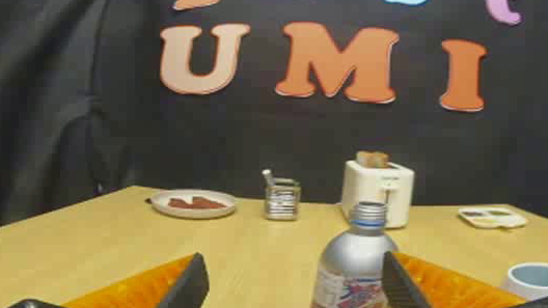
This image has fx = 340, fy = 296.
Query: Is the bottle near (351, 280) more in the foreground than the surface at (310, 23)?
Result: yes
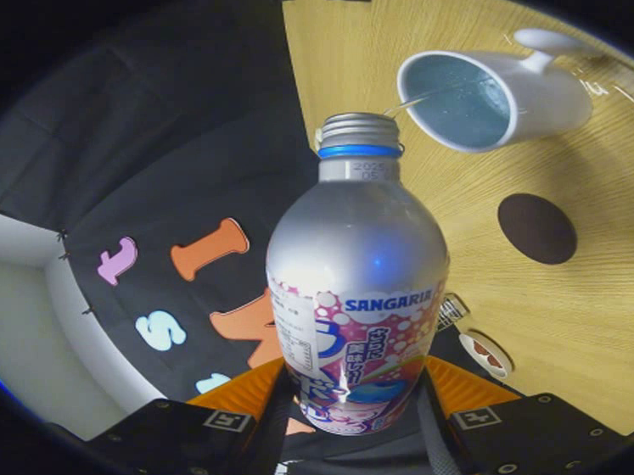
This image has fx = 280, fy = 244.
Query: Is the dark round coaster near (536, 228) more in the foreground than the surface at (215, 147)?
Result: yes
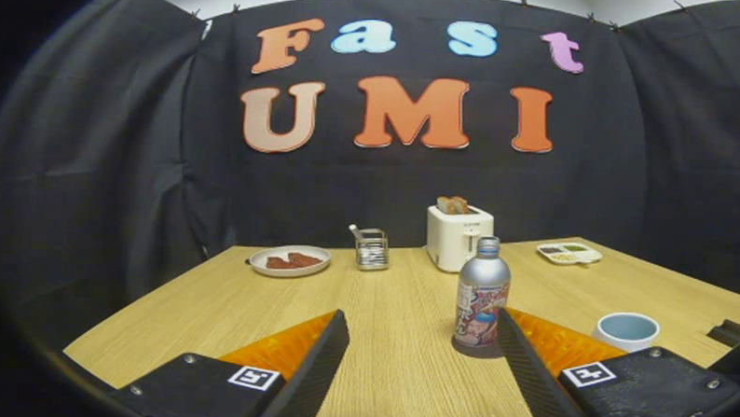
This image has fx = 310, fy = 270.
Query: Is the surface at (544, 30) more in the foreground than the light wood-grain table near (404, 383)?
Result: no
